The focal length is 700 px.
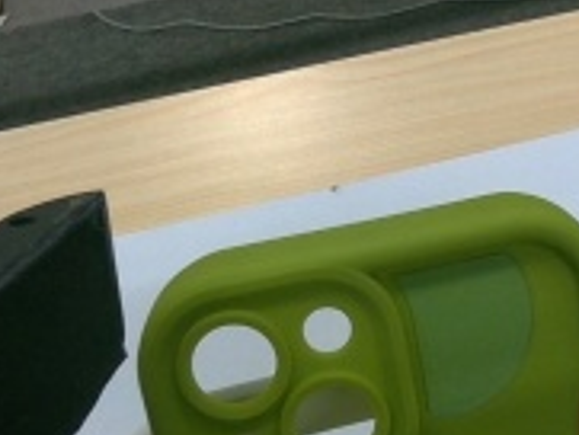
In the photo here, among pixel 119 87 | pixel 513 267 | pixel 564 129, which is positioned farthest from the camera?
pixel 119 87

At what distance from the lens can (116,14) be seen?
152.5 cm

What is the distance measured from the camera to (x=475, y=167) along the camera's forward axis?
0.918 feet

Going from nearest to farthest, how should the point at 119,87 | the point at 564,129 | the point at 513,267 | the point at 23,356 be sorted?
1. the point at 23,356
2. the point at 513,267
3. the point at 564,129
4. the point at 119,87

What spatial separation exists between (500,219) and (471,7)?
138.3 cm

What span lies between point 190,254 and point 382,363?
0.17m

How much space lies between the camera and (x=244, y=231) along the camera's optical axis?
0.905 ft

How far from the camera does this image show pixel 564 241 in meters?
0.10

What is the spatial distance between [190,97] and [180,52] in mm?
1103

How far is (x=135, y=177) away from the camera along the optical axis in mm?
328

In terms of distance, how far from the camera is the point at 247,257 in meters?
0.11

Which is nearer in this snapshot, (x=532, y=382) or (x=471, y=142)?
(x=532, y=382)

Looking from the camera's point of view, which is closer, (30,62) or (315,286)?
(315,286)

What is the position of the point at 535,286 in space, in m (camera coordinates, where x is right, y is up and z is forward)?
(0.040, -0.011, 0.108)

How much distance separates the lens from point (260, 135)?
334 millimetres

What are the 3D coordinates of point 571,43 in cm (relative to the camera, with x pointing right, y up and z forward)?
(14.8, 9.1, 34.2)

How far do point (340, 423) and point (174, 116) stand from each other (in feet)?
0.85

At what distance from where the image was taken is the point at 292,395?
4.40 inches

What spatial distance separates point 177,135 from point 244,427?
243 mm

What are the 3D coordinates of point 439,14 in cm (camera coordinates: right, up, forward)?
(30.9, 41.8, 137.4)

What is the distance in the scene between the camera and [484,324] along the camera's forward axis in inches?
4.32

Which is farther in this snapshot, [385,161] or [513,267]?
[385,161]

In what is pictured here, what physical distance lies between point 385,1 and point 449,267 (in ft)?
4.61
